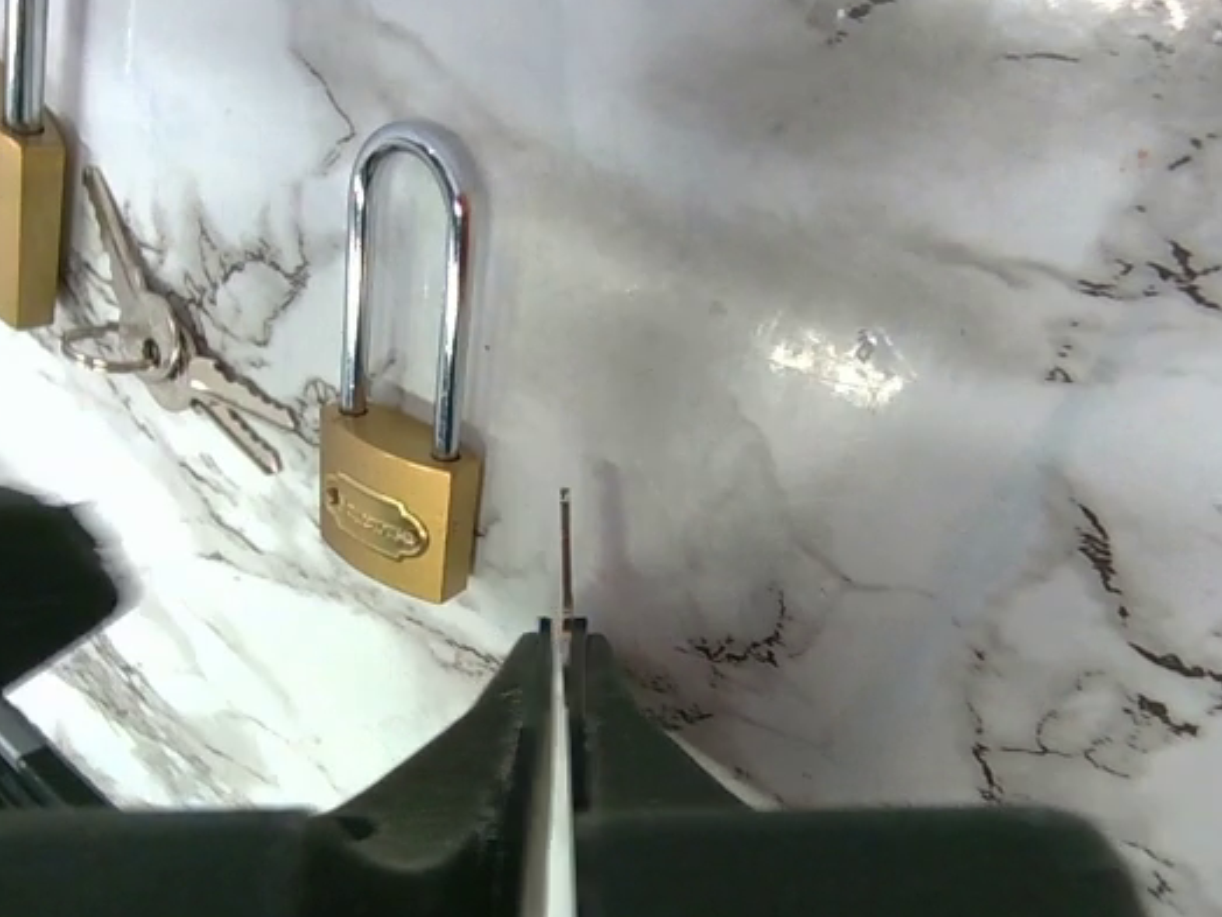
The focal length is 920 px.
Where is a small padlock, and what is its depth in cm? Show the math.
Pixel: (402, 484)
Edges: (401, 122), (401, 591)
Size in the image = 591 − 122 = 469 px
Actual size ≈ 7.5 cm
Distance = focal length × actual size ÷ size in the image = 920 × 7.5 ÷ 469 = 14.7 cm
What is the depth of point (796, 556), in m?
0.12
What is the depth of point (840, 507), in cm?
11.8
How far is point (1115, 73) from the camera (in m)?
0.09
